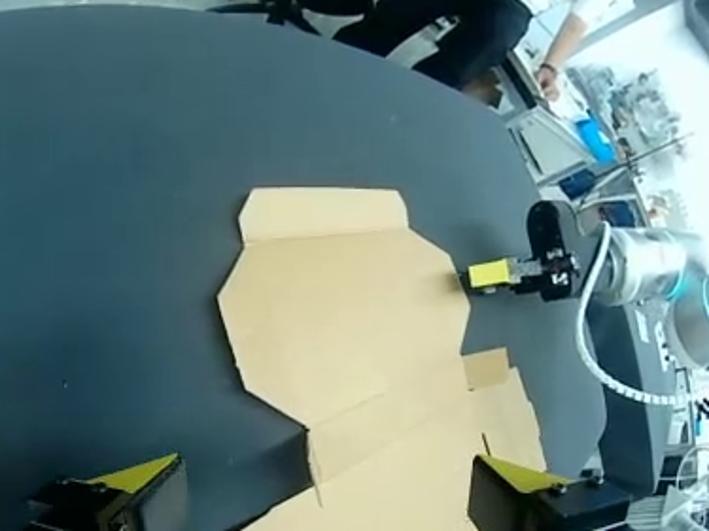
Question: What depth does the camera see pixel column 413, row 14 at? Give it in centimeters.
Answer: 123.8 centimeters

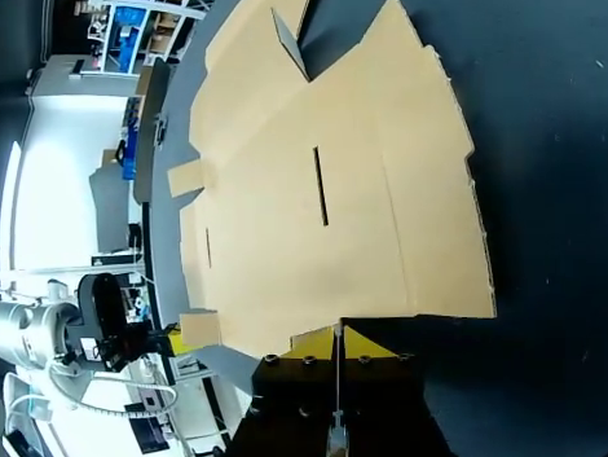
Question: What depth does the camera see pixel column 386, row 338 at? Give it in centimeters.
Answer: 11.3 centimeters

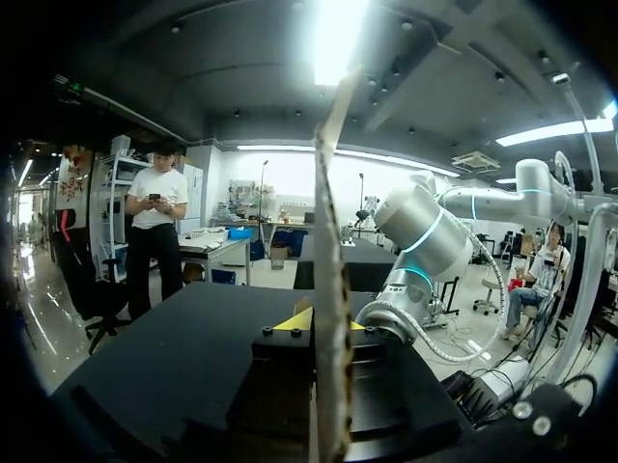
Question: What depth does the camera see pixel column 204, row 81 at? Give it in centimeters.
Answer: 235.4 centimeters

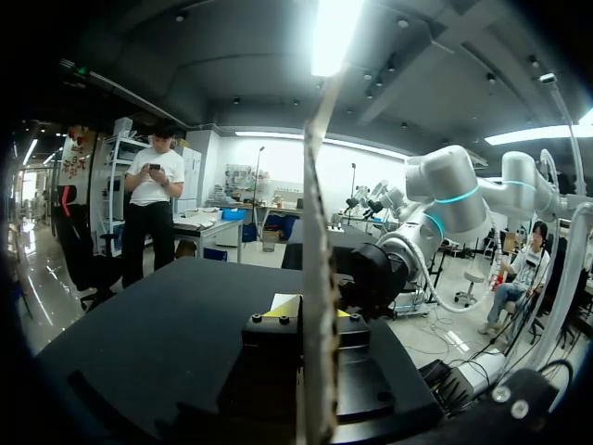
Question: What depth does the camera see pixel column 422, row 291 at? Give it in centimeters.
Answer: 153.7 centimeters

